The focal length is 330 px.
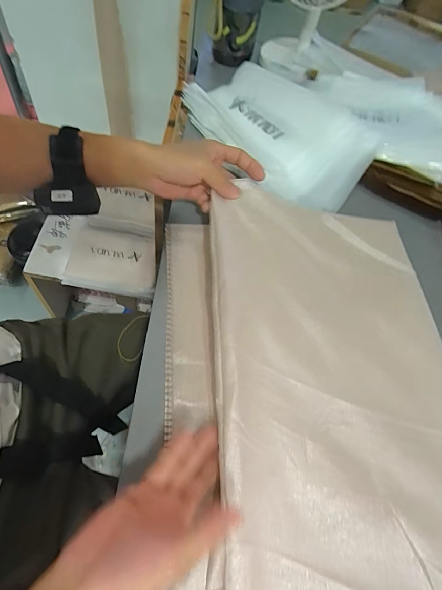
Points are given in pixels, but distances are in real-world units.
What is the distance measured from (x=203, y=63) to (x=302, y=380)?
0.654 meters

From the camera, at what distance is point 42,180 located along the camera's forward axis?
0.362 meters

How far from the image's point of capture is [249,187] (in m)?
0.428

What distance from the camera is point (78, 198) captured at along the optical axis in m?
0.364

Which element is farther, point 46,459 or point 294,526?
point 46,459

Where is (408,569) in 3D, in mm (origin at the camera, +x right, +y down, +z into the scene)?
(168, 249, 314)

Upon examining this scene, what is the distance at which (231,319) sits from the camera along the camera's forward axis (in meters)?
0.352

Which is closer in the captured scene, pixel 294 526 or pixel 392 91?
pixel 294 526

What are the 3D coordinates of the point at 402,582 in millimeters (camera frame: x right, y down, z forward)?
(158, 256, 307)

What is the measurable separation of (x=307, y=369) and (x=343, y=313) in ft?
0.290

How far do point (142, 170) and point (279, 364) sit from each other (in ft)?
0.891

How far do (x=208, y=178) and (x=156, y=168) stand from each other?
0.061 meters

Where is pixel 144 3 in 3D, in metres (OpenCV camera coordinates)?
(-0.131, -0.483, 0.541)

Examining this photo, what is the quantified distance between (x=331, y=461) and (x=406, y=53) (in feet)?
2.769

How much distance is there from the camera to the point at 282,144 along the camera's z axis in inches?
21.38

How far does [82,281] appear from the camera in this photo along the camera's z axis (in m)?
0.762

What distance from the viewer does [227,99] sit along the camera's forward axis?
1.968 ft

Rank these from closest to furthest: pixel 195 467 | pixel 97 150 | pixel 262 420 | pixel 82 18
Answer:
1. pixel 195 467
2. pixel 262 420
3. pixel 97 150
4. pixel 82 18

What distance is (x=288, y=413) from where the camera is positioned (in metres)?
0.347

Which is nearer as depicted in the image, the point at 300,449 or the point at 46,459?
the point at 300,449

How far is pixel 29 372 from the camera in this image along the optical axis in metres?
0.410

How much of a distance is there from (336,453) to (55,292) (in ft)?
3.069

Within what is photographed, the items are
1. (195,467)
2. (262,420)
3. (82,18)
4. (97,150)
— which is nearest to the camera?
(195,467)
